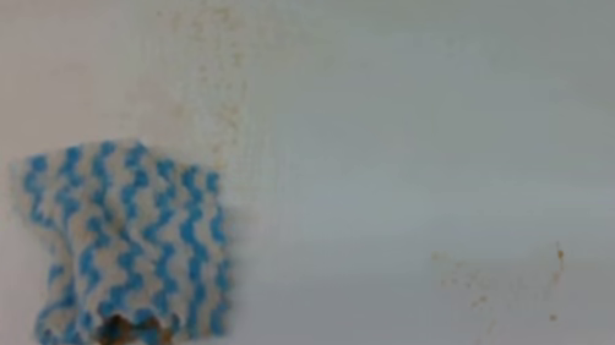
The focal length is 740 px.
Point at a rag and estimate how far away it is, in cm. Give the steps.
Position in the image: (126, 244)
Edge pixels: (51, 258), (227, 234)
Size in pixels = sqrt((227 - 51)^2 + (258 - 234)^2) = 178 px
Real size ≈ 7.1 cm
Depth = focal length * real size / size in pixels = 740 * 7.1 / 178 = 29.5 cm
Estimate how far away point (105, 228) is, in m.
0.296
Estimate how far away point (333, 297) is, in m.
0.303
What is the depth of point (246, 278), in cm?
31.0
